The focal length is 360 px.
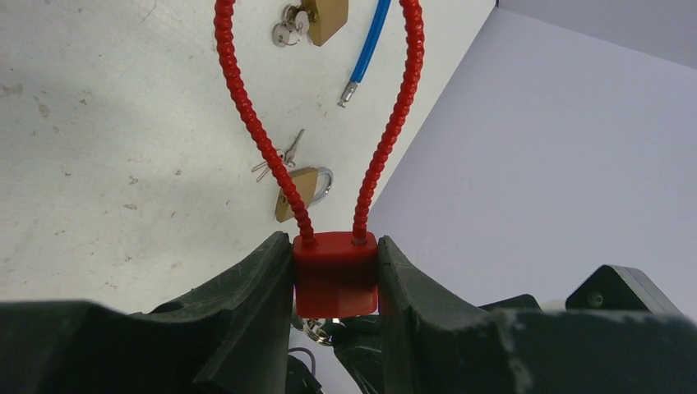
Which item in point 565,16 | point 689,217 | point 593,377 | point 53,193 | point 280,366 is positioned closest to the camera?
point 593,377

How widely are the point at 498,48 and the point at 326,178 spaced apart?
20.34 inches

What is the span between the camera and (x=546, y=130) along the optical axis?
697 mm

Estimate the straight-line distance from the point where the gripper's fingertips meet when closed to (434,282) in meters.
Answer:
0.064

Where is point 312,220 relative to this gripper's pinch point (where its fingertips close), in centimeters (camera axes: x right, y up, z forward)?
(-4.7, -1.3, 40.3)

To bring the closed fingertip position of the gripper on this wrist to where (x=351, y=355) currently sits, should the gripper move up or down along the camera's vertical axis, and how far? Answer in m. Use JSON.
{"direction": "down", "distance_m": 0.051}

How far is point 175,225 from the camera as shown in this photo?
330mm

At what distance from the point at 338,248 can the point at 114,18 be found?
196 mm

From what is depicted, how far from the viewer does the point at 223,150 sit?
328 mm

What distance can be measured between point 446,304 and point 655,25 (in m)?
0.777

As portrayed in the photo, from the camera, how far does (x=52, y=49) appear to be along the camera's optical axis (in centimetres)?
19.0

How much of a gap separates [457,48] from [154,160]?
585 millimetres

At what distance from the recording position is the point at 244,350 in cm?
7.5

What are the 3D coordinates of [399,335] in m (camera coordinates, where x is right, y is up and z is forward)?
(0.011, -0.027, 0.071)

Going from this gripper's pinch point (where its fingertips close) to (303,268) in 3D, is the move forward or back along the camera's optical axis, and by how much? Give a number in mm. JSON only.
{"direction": "back", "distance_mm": 18}

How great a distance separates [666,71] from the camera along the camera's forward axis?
0.639 m

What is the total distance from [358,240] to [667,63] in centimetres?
81.2

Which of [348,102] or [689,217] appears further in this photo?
[689,217]

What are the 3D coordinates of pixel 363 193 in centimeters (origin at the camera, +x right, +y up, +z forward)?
(0.6, 0.3, 13.4)

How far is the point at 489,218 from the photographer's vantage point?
0.712 m

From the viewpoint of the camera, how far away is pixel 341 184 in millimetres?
568

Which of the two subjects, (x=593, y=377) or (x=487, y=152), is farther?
(x=487, y=152)

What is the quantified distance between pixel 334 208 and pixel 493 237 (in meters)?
0.337

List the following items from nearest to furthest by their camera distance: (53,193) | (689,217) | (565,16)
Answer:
(53,193), (689,217), (565,16)

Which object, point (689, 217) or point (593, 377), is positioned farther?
point (689, 217)

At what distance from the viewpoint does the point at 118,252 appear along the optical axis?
0.293 meters

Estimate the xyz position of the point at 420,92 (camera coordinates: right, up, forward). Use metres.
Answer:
(0.131, 0.193, 0.628)
